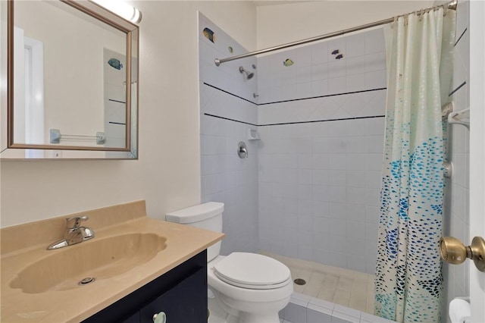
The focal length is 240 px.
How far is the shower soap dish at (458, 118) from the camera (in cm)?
99.6
